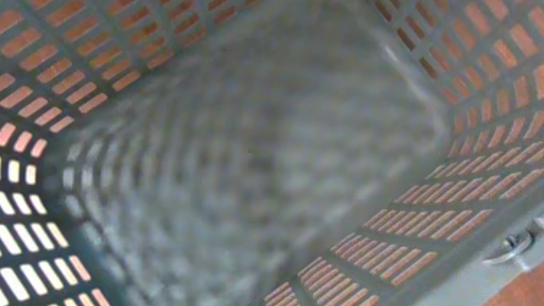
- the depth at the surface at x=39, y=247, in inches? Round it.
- About 15 in from the camera.
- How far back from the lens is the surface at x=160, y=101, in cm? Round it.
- Depth: 46 cm.
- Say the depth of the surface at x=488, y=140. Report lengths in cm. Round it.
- 37 cm.
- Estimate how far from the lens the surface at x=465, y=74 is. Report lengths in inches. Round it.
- Around 16 in.
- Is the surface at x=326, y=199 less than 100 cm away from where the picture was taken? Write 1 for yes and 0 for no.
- 1
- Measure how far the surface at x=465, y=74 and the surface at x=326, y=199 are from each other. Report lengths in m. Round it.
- Estimated: 0.17 m.
